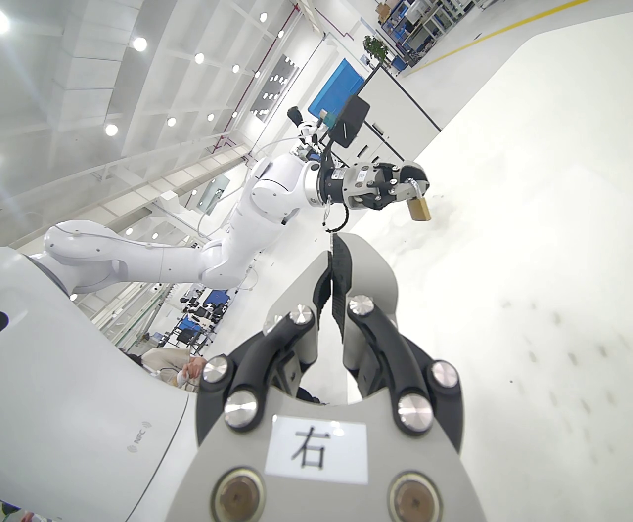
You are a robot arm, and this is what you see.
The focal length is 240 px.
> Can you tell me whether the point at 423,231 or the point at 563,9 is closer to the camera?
The point at 423,231
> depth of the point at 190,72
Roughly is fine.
3824 millimetres
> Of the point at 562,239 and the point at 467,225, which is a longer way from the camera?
The point at 467,225
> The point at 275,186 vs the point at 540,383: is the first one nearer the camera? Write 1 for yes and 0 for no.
0
